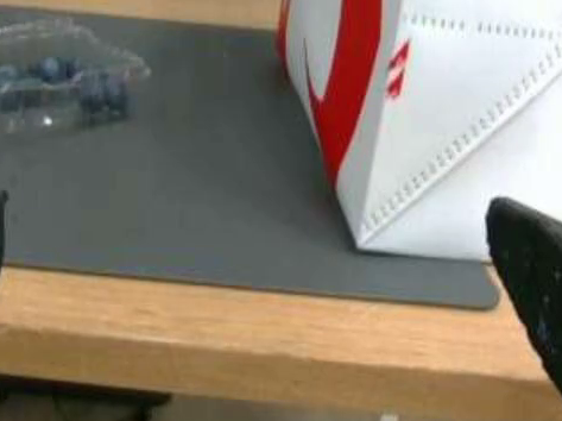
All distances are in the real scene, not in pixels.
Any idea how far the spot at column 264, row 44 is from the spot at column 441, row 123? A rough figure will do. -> 34 centimeters
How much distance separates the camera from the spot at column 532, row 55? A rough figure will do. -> 29 centimeters
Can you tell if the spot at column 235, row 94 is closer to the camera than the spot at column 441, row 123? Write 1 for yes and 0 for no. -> 0
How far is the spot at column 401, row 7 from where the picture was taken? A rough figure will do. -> 28 centimeters
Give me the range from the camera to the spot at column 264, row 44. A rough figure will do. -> 61 centimeters
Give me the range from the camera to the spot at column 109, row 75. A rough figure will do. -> 40 centimeters
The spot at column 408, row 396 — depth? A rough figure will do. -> 26 centimeters
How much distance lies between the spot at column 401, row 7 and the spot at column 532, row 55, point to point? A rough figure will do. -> 7 centimeters
